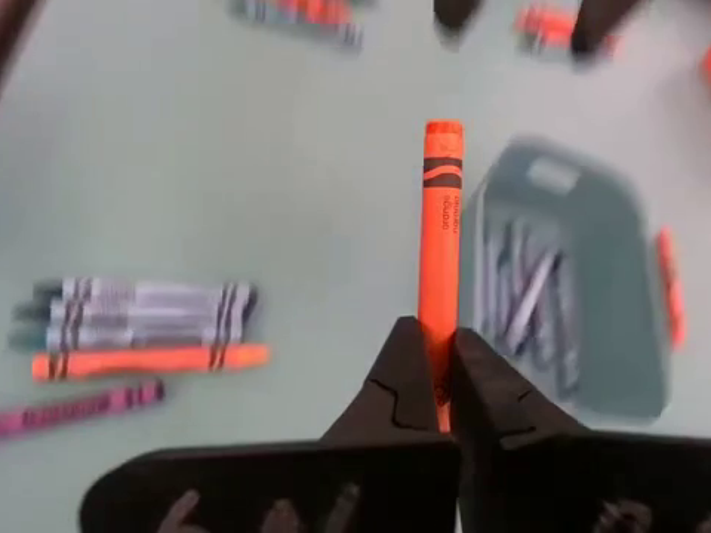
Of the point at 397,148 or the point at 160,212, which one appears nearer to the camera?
the point at 160,212

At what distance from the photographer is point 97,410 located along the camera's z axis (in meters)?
0.202

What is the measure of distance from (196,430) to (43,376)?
63 millimetres

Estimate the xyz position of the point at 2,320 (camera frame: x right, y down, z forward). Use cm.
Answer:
(-14.5, 2.2, 20.8)

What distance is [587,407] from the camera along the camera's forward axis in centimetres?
26.8

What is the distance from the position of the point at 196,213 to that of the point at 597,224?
0.246m

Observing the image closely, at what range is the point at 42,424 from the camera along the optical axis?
0.194 meters

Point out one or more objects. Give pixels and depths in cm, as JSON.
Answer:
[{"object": "orange-red crayon", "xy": [442, 222], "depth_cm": 10.6}]

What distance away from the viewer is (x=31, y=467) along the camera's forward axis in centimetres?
19.0

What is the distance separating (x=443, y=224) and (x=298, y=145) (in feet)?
0.672

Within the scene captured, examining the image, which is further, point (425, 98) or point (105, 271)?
point (425, 98)

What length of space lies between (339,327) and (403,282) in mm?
49

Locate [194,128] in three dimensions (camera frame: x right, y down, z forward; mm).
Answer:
(-89, -77, 276)

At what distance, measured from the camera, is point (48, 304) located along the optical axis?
0.705ft

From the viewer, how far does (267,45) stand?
31.6cm

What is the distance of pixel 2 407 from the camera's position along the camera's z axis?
195 mm

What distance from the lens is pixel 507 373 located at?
79 millimetres

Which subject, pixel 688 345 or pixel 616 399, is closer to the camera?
pixel 616 399
